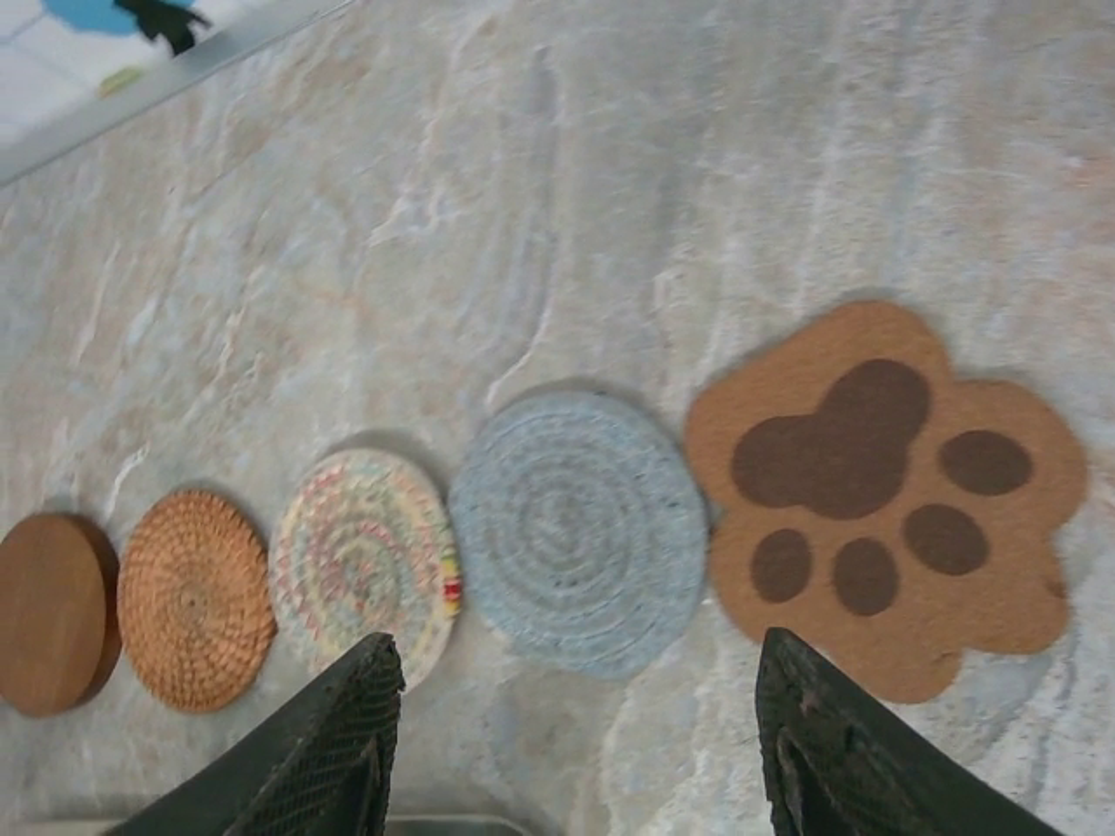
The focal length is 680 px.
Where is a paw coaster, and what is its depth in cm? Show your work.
Location: (896, 495)
Endpoints: (726, 607), (1053, 411)
Span in the image = √((1053 - 726)² + (607 - 411)²) = 381 px
Physical span ≈ 11.7 cm
Distance from the camera = focal length × physical span / span in the image = 680 × 11.7 / 381 = 20.9 cm
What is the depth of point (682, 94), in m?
0.262
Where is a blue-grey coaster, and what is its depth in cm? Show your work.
Location: (575, 500)
Endpoints: (578, 392), (578, 671)
Span in the image = 671 - 392 = 279 px
Physical span ≈ 10.4 cm
Distance from the camera = focal length × physical span / span in the image = 680 × 10.4 / 279 = 25.3 cm
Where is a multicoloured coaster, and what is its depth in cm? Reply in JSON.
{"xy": [361, 547], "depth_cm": 29.3}
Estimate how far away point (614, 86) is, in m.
0.273
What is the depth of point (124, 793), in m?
0.348
